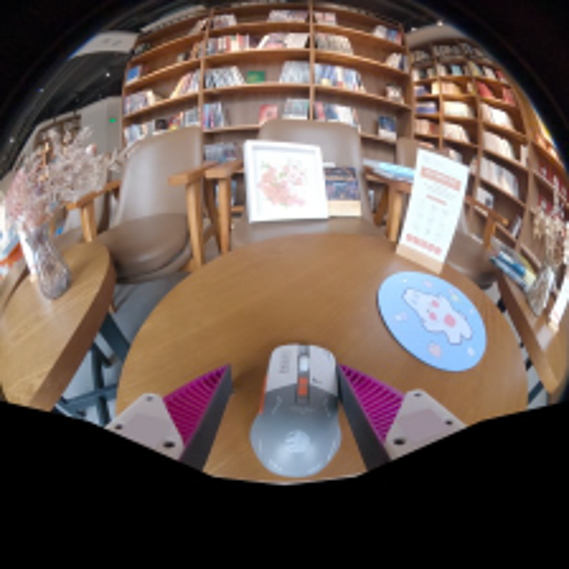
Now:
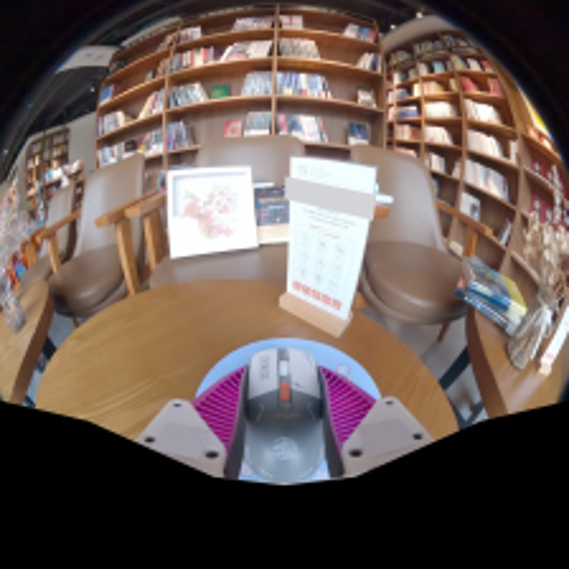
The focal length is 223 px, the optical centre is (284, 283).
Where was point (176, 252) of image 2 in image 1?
[256, 216]
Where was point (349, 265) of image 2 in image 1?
[449, 223]
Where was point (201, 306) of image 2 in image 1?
[335, 250]
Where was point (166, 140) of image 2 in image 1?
[201, 120]
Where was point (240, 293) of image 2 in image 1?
[360, 243]
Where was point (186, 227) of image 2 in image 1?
[264, 194]
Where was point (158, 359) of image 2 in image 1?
[325, 287]
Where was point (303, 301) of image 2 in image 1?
[412, 248]
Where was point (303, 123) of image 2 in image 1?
[339, 112]
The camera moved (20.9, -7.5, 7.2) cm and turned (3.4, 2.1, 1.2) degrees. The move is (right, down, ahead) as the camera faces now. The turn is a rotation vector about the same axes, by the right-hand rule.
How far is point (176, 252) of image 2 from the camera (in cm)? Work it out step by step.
Match in image 1: (256, 216)
Lens distortion: too large to triangulate
Estimated depth ~ 62.9 cm
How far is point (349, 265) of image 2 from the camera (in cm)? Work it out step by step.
Match in image 1: (449, 223)
Lens distortion: too large to triangulate
Estimated depth ~ 25.1 cm
